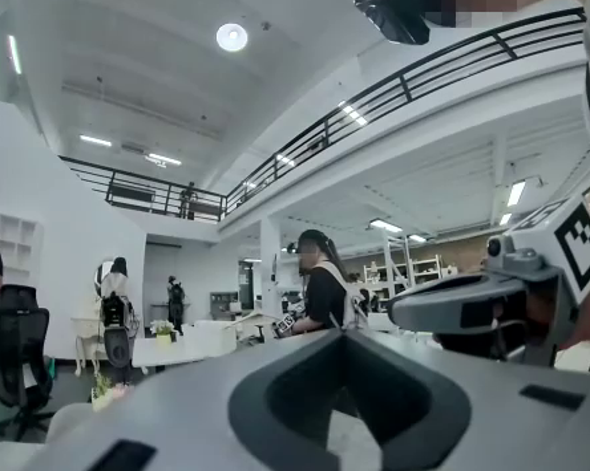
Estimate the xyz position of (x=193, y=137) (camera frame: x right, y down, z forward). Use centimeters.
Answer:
(-336.2, -306.1, 597.9)

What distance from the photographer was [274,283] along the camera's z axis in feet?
9.763

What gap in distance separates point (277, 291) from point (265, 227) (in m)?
1.080

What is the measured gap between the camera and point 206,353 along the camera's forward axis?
1311 mm

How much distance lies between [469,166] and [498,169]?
15.99 inches

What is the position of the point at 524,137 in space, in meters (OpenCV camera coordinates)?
(2.561, -1.183, 1.198)

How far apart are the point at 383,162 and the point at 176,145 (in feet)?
22.916

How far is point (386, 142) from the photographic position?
174.5cm

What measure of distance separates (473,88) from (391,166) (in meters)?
1.088

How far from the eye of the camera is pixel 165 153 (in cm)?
649.2

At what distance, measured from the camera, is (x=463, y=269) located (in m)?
4.891

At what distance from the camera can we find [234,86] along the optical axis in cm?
438.4

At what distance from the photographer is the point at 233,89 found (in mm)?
4464

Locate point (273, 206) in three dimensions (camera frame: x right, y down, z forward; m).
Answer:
(-0.349, -0.456, 3.176)

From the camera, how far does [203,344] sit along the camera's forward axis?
1371 mm

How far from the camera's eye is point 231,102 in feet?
15.966
